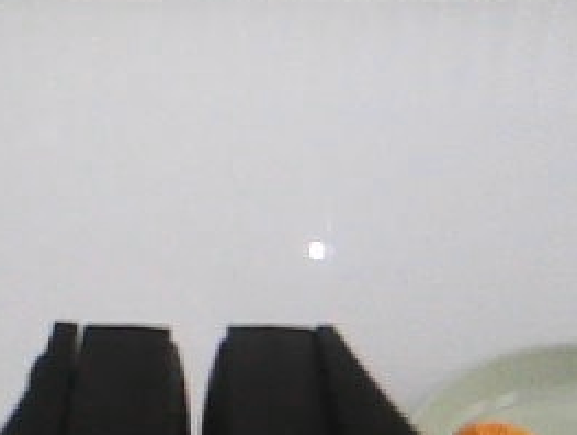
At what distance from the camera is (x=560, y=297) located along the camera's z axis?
1.777 ft

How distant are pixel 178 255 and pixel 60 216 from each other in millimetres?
73

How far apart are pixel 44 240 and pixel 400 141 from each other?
0.230 meters

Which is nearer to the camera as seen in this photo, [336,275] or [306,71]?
[336,275]

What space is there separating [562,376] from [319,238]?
0.156 m

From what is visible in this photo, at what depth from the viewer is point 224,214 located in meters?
0.586

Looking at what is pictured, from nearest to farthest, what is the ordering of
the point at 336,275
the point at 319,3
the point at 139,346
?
the point at 139,346 → the point at 336,275 → the point at 319,3

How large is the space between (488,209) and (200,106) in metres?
0.198

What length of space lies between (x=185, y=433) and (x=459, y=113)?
0.620 metres

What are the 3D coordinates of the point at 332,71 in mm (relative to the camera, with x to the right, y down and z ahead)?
(30, -101, 743)

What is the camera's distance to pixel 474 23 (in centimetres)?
82.5

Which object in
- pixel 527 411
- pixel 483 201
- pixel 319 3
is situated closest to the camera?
pixel 527 411

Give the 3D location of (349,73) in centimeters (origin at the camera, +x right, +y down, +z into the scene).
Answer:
(4.2, -9.9, 74.1)

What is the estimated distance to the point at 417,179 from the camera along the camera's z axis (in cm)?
63.0

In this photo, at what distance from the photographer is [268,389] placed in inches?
4.06

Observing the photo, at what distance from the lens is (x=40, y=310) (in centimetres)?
51.0

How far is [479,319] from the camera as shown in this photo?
1.716ft

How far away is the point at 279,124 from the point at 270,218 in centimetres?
10.7

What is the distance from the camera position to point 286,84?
0.720 metres

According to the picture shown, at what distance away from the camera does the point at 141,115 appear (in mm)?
674

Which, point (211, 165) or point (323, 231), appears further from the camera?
point (211, 165)

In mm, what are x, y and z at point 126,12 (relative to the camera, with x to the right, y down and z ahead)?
(-125, -158, 814)
